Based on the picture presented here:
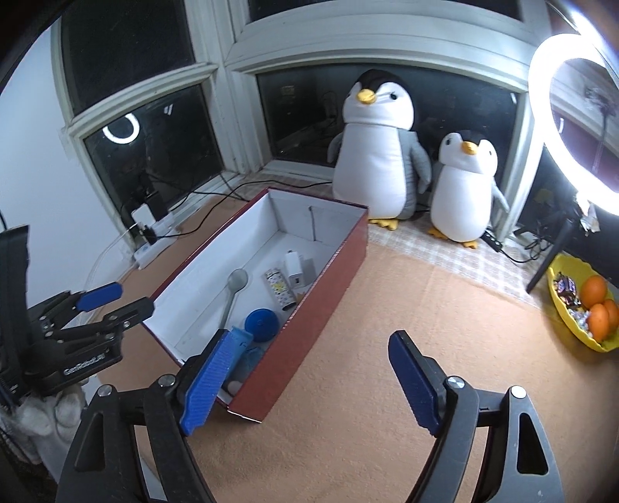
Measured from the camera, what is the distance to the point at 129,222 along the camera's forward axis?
0.45m

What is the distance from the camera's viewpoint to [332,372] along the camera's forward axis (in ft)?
0.92

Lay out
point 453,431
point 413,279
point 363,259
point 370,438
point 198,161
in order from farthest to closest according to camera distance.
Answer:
point 198,161, point 363,259, point 413,279, point 370,438, point 453,431

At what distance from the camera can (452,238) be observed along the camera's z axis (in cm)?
39.4

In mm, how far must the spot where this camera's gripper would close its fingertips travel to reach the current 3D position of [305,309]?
118

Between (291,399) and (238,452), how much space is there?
9.9 cm

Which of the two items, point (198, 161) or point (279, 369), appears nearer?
point (279, 369)

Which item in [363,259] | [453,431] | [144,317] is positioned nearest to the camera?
[453,431]

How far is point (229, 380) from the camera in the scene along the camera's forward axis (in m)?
0.28

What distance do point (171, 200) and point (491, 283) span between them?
778 mm

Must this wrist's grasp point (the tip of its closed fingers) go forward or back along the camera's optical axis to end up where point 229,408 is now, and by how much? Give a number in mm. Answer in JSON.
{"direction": "forward", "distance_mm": 42}

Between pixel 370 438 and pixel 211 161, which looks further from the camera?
pixel 211 161

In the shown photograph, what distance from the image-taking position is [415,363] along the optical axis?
8.3 cm

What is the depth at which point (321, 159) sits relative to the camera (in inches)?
24.11

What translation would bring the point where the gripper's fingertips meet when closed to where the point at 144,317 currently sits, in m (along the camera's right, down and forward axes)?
(-0.144, 0.006, 0.039)

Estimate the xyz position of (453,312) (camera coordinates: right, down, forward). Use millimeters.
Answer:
(215, 66, 311)

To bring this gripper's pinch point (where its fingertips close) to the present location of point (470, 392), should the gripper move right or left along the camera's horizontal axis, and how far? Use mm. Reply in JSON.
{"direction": "right", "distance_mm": 54}

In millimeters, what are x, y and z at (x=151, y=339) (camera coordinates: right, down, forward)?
(-274, 122, 335)

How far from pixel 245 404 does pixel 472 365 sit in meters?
0.29

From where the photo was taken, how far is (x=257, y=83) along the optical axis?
51.2cm

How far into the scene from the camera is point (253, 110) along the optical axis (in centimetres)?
55.5

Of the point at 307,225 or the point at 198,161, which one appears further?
the point at 198,161

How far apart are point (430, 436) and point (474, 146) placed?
41.5 centimetres

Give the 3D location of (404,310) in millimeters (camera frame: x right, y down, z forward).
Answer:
(136, 61, 326)

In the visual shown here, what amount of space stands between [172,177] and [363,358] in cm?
63.4

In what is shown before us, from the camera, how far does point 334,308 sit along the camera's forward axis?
339mm

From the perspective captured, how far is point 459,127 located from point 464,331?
1.244ft
